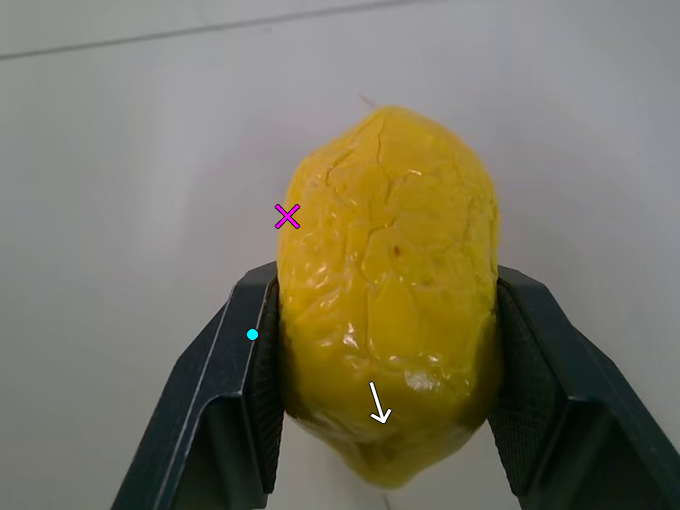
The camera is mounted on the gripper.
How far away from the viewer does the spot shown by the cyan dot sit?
roughly 0.06 m

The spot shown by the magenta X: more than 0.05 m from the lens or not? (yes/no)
yes

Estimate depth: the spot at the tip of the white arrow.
roughly 0.06 m

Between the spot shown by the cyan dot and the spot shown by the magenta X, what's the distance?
roughly 0.03 m

